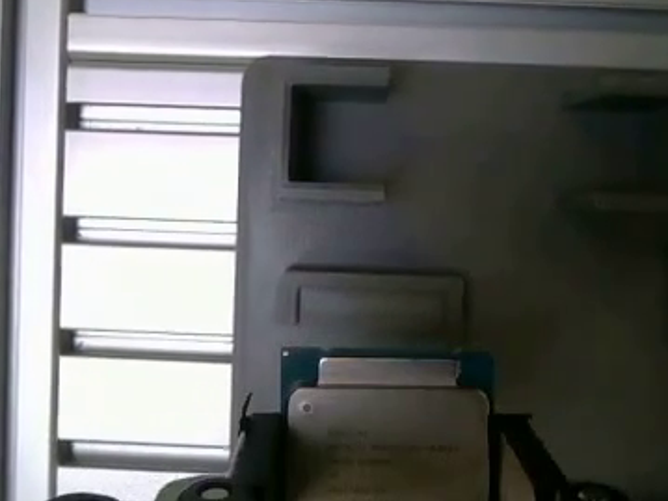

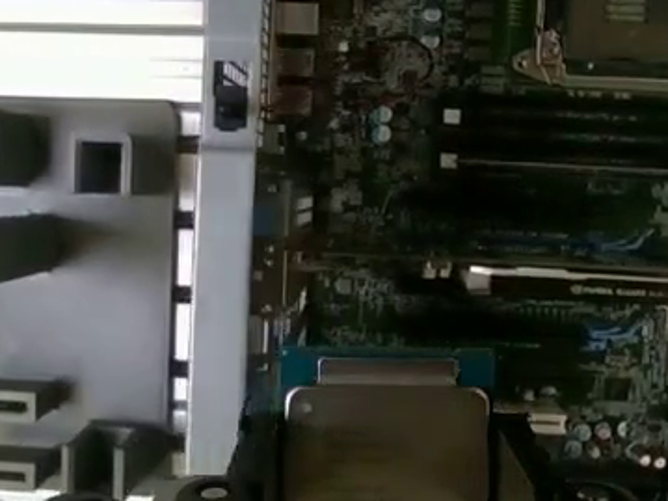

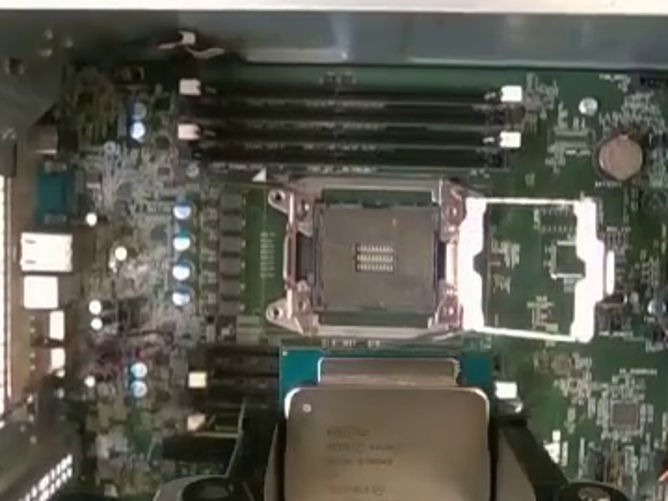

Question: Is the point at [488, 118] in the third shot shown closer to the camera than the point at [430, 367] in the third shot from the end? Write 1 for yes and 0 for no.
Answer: 0

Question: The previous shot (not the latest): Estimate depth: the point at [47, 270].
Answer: 38.1 cm

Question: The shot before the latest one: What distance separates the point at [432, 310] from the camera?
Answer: 36.1 cm

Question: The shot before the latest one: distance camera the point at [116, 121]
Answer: 37.8 cm

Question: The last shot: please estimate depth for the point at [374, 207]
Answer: 35.2 cm

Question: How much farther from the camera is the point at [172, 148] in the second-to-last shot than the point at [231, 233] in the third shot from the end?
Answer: 12.4 cm

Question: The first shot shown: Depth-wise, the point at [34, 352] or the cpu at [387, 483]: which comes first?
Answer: the cpu at [387, 483]

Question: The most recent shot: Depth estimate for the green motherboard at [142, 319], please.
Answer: 36.0 cm

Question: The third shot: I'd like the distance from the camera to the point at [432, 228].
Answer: 35.1 cm

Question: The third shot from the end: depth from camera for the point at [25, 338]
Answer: 25.9 cm

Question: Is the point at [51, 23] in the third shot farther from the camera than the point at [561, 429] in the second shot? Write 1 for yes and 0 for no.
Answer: 0

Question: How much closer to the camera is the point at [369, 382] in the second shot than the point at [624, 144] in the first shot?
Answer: 8.8 cm

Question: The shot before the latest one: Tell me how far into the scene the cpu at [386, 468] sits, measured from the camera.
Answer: 15.7 cm

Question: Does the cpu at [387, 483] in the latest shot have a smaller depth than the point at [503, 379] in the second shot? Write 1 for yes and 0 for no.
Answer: 1

